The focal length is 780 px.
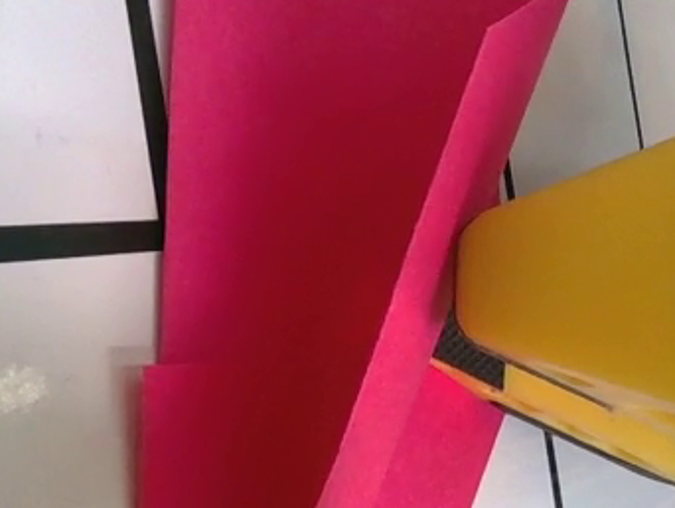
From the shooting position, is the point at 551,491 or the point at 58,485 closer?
the point at 58,485

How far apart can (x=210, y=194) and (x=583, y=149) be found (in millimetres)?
145

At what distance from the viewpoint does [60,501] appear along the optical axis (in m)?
0.083

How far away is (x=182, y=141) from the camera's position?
10.3cm

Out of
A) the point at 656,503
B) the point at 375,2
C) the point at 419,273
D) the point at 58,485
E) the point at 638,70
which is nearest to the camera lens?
the point at 58,485

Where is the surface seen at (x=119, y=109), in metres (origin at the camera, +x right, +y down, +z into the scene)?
(-0.028, -0.018, 0.099)

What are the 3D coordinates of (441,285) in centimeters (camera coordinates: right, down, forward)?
(1.5, 0.5, 11.2)

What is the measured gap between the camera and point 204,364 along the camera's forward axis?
9.9cm

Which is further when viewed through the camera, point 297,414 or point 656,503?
point 656,503

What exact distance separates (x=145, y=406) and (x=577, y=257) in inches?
2.10

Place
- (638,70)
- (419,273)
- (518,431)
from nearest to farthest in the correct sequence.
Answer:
(419,273)
(518,431)
(638,70)

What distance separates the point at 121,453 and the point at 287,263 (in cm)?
3.4

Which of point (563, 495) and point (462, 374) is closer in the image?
point (462, 374)

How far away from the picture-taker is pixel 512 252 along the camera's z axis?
9.5cm

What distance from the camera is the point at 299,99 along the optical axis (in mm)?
116

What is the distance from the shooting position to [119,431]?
0.091 meters

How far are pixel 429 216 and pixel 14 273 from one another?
5.3cm

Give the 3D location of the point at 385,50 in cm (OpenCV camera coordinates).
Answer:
(0.7, -3.1, 12.3)

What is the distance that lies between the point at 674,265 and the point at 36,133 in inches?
2.79

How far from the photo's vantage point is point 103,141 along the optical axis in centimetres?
9.6

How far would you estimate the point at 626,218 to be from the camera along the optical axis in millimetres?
86

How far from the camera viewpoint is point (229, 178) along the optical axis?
10.7cm

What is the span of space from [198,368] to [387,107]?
4.9 centimetres
